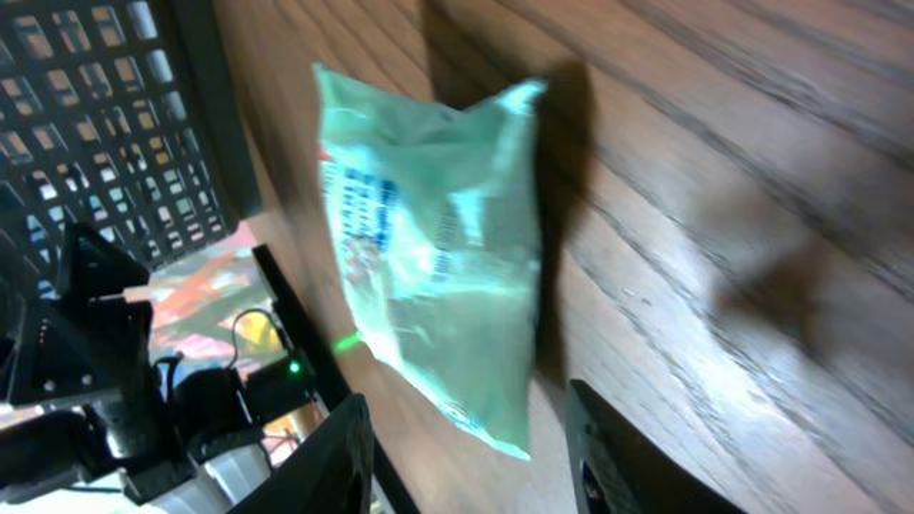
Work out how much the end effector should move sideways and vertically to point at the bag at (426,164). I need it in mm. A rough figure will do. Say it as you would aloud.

Left by six millimetres, up by forty-four millimetres

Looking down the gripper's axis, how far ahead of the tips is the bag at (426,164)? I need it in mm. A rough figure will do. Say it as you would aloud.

Thirty-nine millimetres

